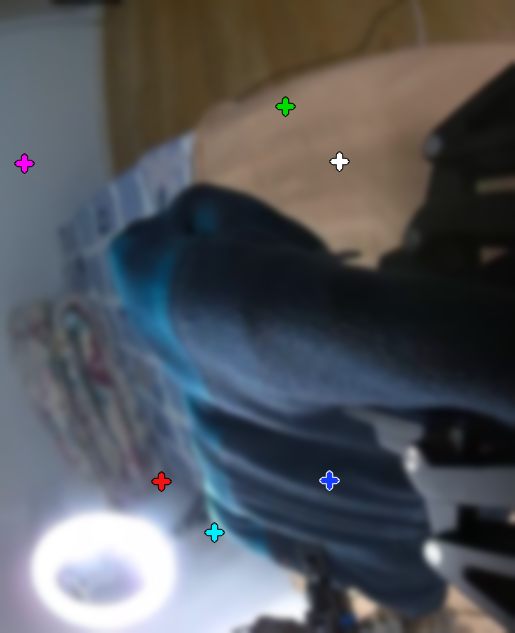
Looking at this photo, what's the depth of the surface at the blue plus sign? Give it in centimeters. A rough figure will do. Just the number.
13

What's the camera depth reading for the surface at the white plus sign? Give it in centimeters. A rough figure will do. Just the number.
24

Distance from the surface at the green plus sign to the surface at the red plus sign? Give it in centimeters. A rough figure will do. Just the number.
113

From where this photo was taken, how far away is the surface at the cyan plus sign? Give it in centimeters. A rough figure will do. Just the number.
81

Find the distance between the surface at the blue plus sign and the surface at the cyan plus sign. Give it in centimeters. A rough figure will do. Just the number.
90

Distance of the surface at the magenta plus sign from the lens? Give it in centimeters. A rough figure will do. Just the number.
100

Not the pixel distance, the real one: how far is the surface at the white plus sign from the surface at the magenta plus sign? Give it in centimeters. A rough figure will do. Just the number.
139

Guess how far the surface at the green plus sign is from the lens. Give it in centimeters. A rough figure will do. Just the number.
26

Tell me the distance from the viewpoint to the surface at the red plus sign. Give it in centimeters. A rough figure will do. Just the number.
100

